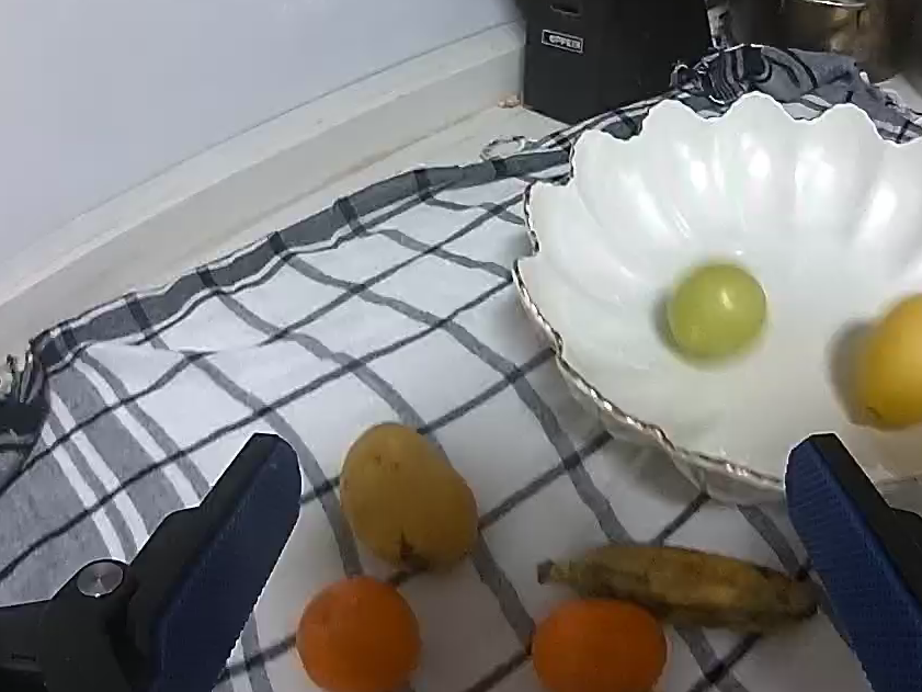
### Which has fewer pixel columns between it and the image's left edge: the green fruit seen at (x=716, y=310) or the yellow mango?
The yellow mango.

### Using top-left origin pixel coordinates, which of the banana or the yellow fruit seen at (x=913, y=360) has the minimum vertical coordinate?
The yellow fruit.

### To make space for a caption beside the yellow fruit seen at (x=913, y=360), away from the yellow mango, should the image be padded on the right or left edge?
Right.

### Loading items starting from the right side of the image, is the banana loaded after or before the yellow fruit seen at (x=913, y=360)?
After.

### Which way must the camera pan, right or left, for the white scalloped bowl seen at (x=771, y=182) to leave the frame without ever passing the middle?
Left.

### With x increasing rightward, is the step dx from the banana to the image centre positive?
No.

